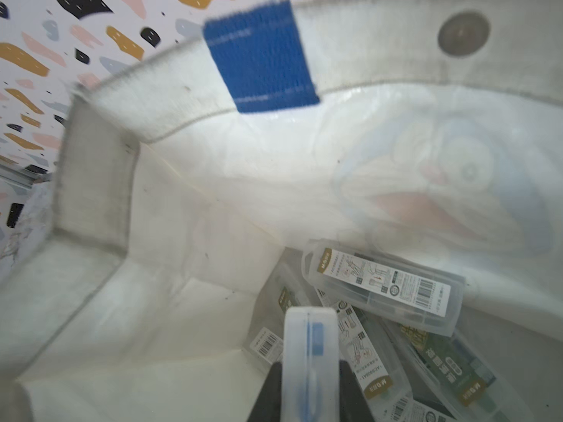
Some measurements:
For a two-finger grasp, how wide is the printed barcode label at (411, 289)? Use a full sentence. To fit around the printed barcode label at (411, 289), the fingers should spread 2.3 cm.
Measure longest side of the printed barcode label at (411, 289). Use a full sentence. Lengthwise, the printed barcode label at (411, 289) comes in at around 10.9 cm.
